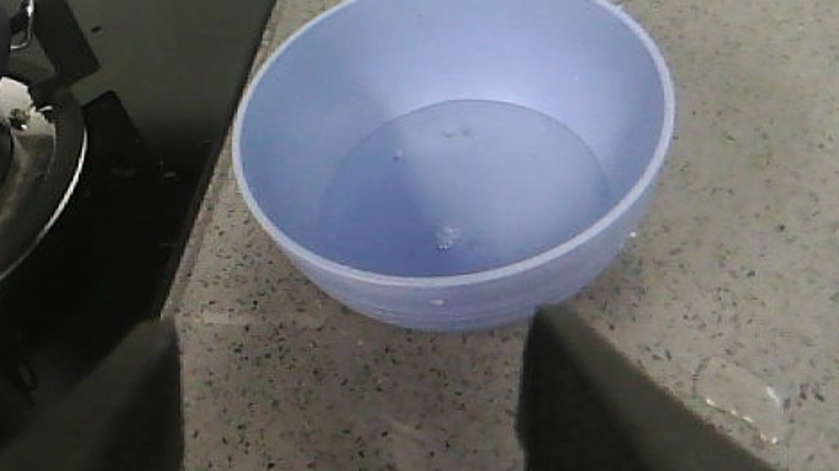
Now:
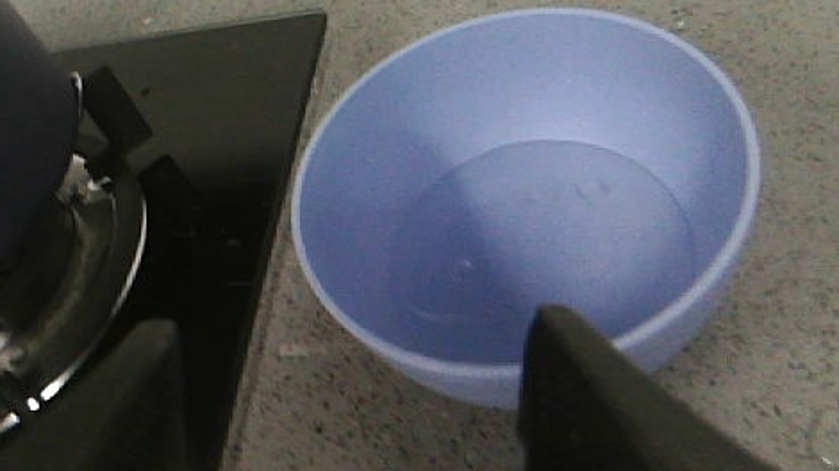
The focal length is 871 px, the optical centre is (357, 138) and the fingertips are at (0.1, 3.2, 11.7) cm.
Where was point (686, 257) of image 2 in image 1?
[598, 208]
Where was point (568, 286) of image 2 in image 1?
[488, 231]
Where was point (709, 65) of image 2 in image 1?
[642, 34]
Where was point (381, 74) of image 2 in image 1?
[332, 17]
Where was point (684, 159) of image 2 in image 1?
[607, 122]
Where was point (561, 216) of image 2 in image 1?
[488, 170]
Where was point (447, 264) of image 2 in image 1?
[377, 203]
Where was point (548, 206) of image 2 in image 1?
[478, 159]
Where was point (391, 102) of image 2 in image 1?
[339, 48]
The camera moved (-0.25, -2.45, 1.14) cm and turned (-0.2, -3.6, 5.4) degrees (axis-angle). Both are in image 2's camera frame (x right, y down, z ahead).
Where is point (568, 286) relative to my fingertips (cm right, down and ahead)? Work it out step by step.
Same point in image 1: (488, 231)
Lens distortion: small
With the camera's turn undone = (488, 231) rotated by (0.2, 3.6, -5.4) degrees = (553, 214)
Shift in y = 214 - 286 = -72 px
Pixels from centre = 214 - 138 = 76 px
Depth = (focal length * move down - pixels from centre * move ahead) / shift = (871 * (-2.45) - 76 * 1.14) / (-72) = (-2133.95 - 86.64) / (-72) = -2220.59 / (-72) = 30.8 cm
Right of the camera = (x - centre x) * depth / focal length = (568 - 357) * 30.8 / 871 = 7.5 cm
Down from the camera = (y - centre y) * depth / focal length = (286 - 138) * 30.8 / 871 = 5.2 cm
Offset = (right, down, depth) - fingertips = (7.5, 5.2, 30.8) - (0.1, 3.2, 11.7) = (7.4, 2.0, 19.1) cm
Would closing now pinch that exact spot? no
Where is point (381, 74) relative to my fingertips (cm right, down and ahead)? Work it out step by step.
Same point in image 1: (332, 17)
Lens distortion: small
With the camera's turn undone = (332, 17) rotated by (0.2, 3.6, -5.4) degrees = (375, 14)
Shift in y = 14 - 74 = -60 px
Pixels from centre = 14 - 138 = -124 px
Depth = (focal length * move down - pixels from centre * move ahead) / shift = (871 * (-2.45) - (-124) * 1.14) / (-60) = (-2133.95 - (-141.36)) / (-60) = -1992.59 / (-60) = 33.2 cm
Right of the camera = (x - centre x) * depth / focal length = (381 - 357) * 33.2 / 871 = 0.9 cm
Down from the camera = (y - centre y) * depth / focal length = (74 - 138) * 33.2 / 871 = -2.4 cm
Offset = (right, down, depth) - fingertips = (0.9, -2.4, 33.2) - (0.1, 3.2, 11.7) = (0.8, -5.6, 21.5) cm
Would closing now pinch that exact spot? no
